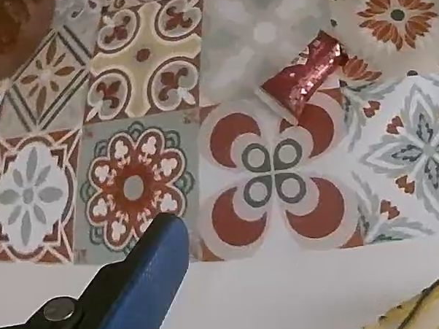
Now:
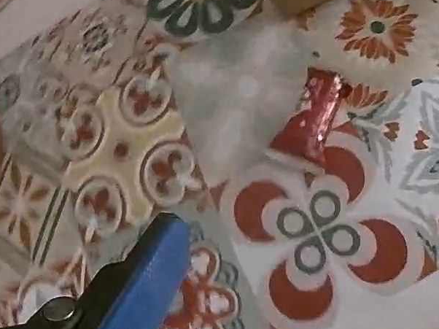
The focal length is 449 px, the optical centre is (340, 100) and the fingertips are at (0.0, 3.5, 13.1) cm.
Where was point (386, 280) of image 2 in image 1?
[313, 236]
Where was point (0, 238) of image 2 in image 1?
[20, 97]
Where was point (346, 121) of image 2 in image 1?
[335, 87]
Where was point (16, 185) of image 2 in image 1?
[49, 58]
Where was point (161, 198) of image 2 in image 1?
[159, 102]
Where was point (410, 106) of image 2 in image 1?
[397, 93]
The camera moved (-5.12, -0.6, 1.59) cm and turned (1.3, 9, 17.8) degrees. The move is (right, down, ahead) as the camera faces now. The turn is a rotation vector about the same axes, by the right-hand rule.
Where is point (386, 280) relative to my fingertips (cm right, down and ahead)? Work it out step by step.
Same point in image 1: (313, 236)
Lens distortion: large, but it mostly cancels out here
Corrected for the turn = (313, 236) rotated by (-1.3, -9, -17.8) degrees = (288, 262)
Disparity in x = 288 - 386 = -98 px
Pixels from centre = 288 - 340 = -52 px
Depth = (focal length * move right - pixels from centre * move ahead) / disparity = (449 * (-5.12) - (-52) * 1.59) / (-98) = (-2298.88 - (-82.68)) / (-98) = -2216.2 / (-98) = 22.6 cm
Right of the camera ~ 2.5 cm
Down from the camera ~ 9.7 cm
Offset = (right, down, depth) - fingertips = (2.5, 9.7, 22.6) - (0.0, 3.5, 13.1) = (2.5, 6.2, 9.5) cm
Between the fingers? no
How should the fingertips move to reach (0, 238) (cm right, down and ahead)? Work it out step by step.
Same point in image 1: (20, 97)
Lens distortion: too large to triangulate
Depth ~ 23.5 cm
Right of the camera ~ -23.7 cm
Down from the camera ~ 9.6 cm
Offset = (right, down, depth) - fingertips = (-23.7, 9.6, 23.5) - (0.0, 3.5, 13.1) = (-23.7, 6.1, 10.4) cm
Between the fingers? no
